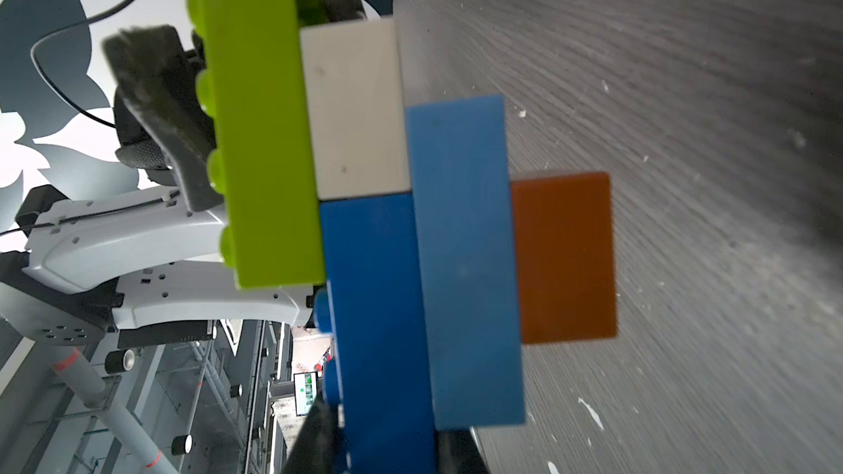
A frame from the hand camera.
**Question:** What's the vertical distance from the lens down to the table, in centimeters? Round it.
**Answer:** 10

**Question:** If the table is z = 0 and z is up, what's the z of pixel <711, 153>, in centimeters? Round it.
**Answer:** 0

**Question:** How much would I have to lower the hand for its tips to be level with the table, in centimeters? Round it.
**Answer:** 8

